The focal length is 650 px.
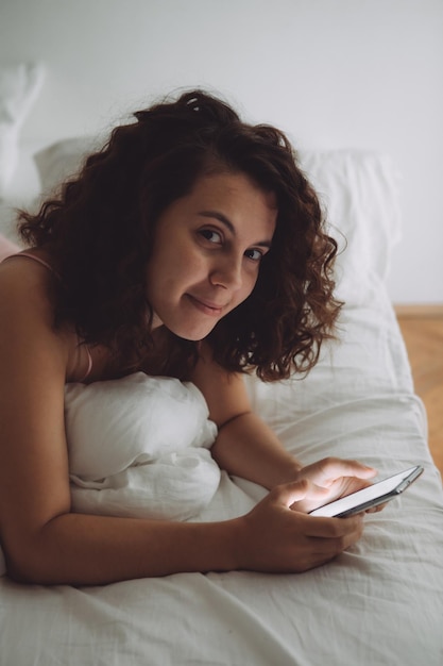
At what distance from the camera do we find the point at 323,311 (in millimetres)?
1093

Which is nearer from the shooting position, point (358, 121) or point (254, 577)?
point (254, 577)

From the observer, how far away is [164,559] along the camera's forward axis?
2.60 feet

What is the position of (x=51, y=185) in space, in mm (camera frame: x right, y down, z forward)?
(-416, -360, 1584)

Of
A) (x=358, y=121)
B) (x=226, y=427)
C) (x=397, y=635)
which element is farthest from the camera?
(x=358, y=121)

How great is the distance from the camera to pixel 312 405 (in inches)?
47.2

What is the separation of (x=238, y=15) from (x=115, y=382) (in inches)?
51.3

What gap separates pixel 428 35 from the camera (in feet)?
6.24

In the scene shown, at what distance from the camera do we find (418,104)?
2.01m

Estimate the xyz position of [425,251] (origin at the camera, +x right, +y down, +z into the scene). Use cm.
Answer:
(72, -29, 228)

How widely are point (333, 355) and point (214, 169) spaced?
1.92 feet

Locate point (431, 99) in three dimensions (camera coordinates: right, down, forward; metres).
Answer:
(0.65, -0.72, 2.01)

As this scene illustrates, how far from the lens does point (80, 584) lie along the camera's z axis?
0.79 metres

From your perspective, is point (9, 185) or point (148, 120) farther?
point (9, 185)

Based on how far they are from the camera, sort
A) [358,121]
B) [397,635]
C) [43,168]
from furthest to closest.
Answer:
[358,121] → [43,168] → [397,635]

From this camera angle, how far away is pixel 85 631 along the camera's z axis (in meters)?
0.69

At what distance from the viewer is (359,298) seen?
1.54 metres

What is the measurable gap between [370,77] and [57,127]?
94 cm

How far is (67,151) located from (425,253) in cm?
130

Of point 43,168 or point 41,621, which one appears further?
point 43,168

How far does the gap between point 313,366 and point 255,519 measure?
0.42 meters

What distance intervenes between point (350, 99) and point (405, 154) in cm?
28

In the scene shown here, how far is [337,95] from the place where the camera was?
76.8 inches
